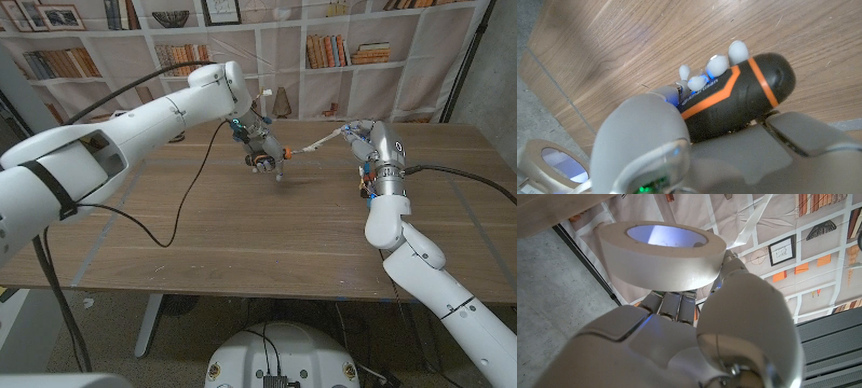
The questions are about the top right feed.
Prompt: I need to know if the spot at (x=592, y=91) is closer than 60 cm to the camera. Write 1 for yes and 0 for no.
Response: 1

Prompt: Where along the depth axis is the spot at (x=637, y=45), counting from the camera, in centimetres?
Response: About 28.5 cm from the camera.

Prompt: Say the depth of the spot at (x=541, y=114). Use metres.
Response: Close to 0.593 m.

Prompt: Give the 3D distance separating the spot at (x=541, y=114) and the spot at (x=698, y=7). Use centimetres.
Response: Looks like 79.4 cm.

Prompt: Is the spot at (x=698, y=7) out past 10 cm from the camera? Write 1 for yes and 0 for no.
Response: 1

